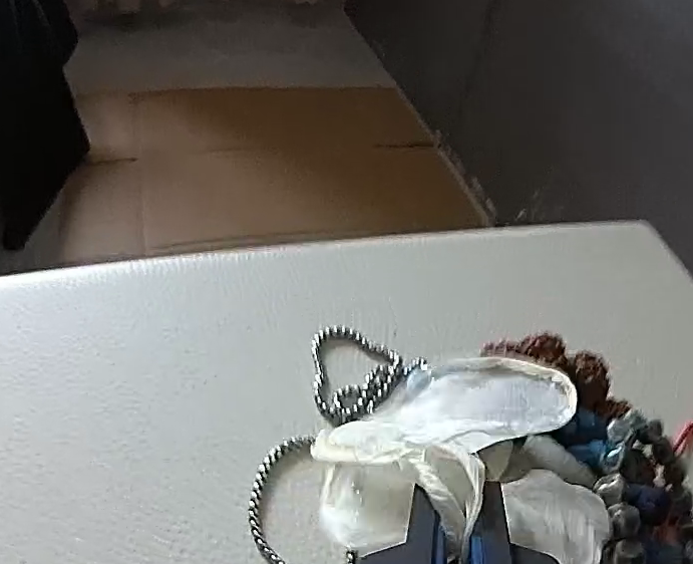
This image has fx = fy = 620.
- the depth at the point at (394,169)? No need to be exact.
- approx. 42 inches
- So is the point at (679,308) further from the camera than 7 inches, would you say?
- yes
- Let me know the depth of the point at (323,557). No need to be exact.
- approx. 6 inches
- Please estimate how far the point at (679,308) lies from the point at (439,338). No need to be exact.
- approx. 5 inches
- Need the camera-distance difference: the point at (457,158) minus the point at (563,183). No need to be exact.
- approx. 10 inches
- Is the point at (439,338) less than 4 inches away from where the picture was taken?
- no
